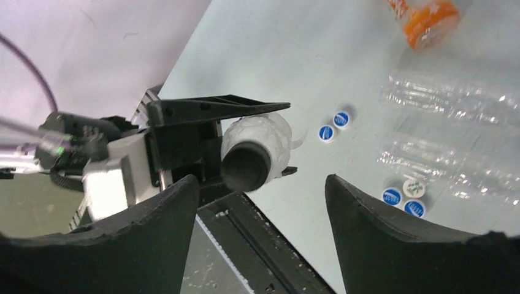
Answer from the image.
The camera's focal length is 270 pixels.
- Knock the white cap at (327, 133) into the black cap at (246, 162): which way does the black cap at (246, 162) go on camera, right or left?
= left
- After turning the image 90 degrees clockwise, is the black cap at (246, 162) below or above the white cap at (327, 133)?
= above
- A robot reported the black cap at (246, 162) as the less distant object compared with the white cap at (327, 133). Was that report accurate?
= yes
